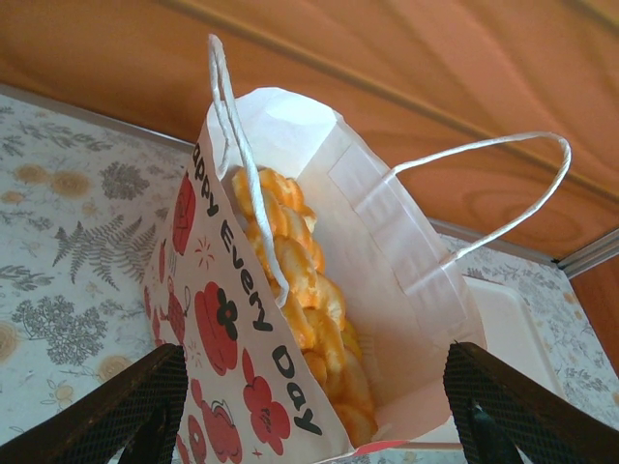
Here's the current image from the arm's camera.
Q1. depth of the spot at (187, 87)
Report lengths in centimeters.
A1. Approximately 52.5 cm.

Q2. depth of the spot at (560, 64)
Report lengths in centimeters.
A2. Approximately 51.7 cm.

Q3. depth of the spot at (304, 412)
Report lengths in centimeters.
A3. Approximately 17.0 cm.

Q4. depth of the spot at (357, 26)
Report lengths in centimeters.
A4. Approximately 47.1 cm.

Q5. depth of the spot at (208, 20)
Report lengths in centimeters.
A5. Approximately 45.8 cm.

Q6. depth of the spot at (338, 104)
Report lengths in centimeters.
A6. Approximately 56.0 cm.

